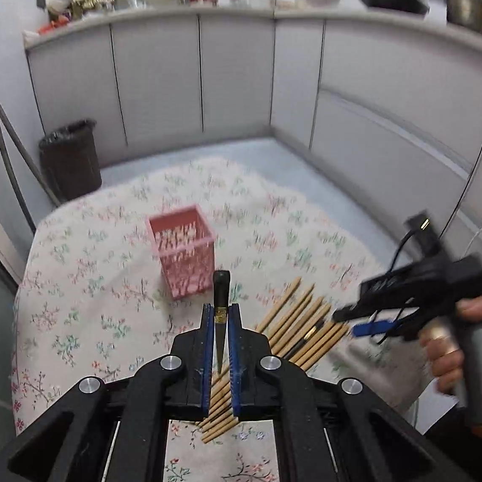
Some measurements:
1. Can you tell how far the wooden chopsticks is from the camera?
Somewhere near 33.1 centimeters.
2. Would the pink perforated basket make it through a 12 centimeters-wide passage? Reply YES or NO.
YES.
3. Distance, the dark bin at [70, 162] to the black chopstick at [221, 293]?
Straight line: 106.9 centimeters.
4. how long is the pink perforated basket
around 12.2 centimeters
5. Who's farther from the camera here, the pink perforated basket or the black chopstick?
Probably the pink perforated basket.
